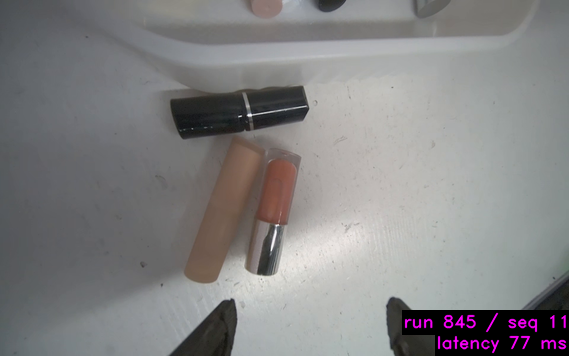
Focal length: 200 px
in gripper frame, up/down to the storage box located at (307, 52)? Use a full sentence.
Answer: Aligning the fingers with the storage box located at (307, 52), as seen in the wrist camera, takes a vertical move of 9.9 cm up.
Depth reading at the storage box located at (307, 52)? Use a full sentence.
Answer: Looking through the camera, the storage box located at (307, 52) is about 8.3 cm away.
